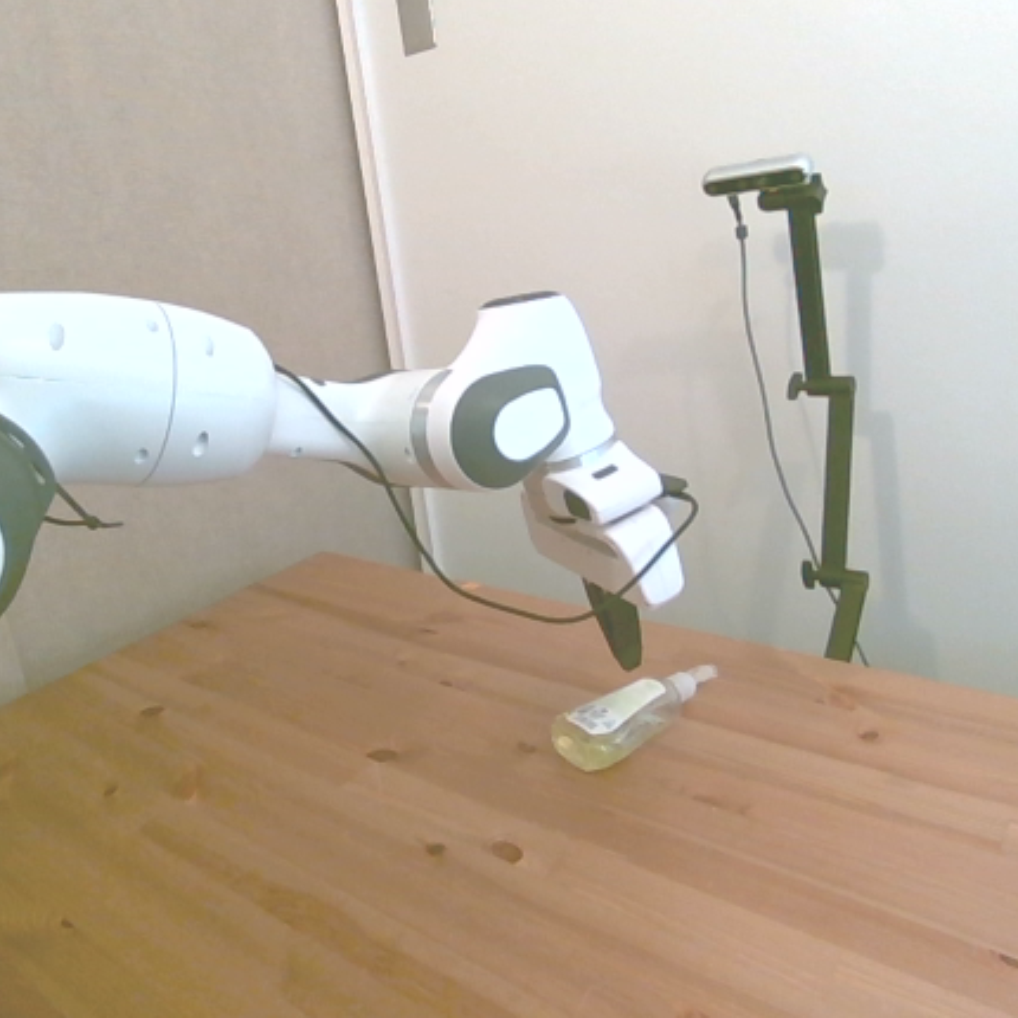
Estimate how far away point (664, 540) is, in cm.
71.5
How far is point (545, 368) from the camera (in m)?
0.70
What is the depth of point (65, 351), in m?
0.48
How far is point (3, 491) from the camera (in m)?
0.42
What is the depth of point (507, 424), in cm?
66.6
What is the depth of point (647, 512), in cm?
72.0
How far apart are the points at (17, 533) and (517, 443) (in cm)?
34.8
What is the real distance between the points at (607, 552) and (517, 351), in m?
0.18
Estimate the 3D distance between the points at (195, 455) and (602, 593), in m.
0.41
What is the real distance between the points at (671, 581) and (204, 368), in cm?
39.1
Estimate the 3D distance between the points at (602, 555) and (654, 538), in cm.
6.1
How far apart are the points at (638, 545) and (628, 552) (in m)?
0.009
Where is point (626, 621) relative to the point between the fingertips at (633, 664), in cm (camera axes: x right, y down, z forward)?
-1.2, -4.4, -3.1
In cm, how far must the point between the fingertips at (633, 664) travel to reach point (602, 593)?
8.1
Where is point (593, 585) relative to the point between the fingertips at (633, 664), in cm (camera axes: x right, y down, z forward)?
-3.9, -7.3, -1.8
